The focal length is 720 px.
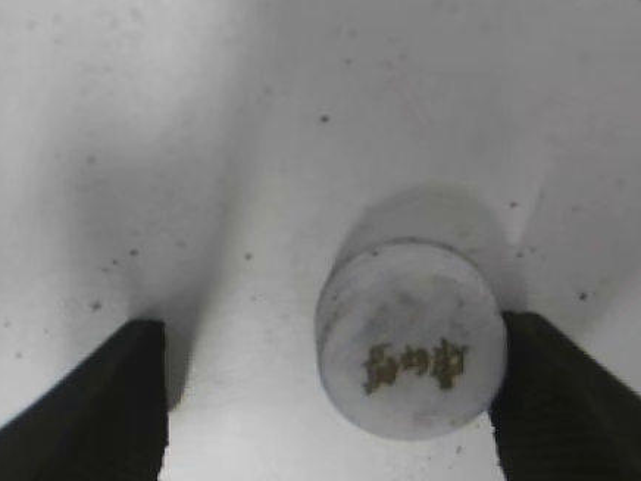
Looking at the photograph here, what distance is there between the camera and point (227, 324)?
4.71 inches

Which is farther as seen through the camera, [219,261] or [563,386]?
[219,261]

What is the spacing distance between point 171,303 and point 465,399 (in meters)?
0.049

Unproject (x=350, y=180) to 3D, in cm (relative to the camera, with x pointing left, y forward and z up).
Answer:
(-0.5, 10.9, 0.9)

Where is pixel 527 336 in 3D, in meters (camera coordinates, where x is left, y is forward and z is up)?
(-0.030, 0.106, -0.014)

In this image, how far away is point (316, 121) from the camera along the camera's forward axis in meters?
0.105

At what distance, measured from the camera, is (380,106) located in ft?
0.340

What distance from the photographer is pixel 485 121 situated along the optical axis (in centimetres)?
10.4

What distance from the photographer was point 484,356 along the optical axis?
0.350 feet

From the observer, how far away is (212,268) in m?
0.116

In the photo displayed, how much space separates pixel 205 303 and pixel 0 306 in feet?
0.109

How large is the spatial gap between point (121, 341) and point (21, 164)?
3.1cm

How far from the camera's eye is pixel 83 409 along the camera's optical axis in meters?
0.090

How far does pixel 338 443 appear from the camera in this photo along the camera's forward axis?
128mm

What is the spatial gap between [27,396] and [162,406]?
2.6 cm

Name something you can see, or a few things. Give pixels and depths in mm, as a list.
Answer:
- white cap (410, 341): 105 mm
